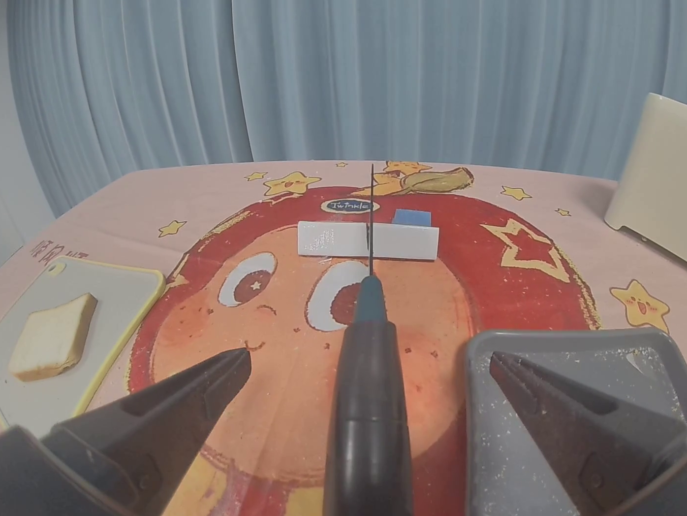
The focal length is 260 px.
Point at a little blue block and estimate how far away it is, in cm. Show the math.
Position in the image: (413, 217)
Opposite edges: (393, 216), (431, 219)
Size in pixels = sqrt((431 - 393)**2 + (219 - 216)**2) = 38 px
Actual size ~ 3.9 cm
Depth = focal length * actual size / size in pixels = 260 * 3.9 / 38 = 26.7 cm
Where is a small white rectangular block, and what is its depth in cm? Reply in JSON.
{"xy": [328, 240], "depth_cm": 21.0}
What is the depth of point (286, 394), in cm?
11.8
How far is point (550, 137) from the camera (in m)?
0.80
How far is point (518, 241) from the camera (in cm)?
22.2
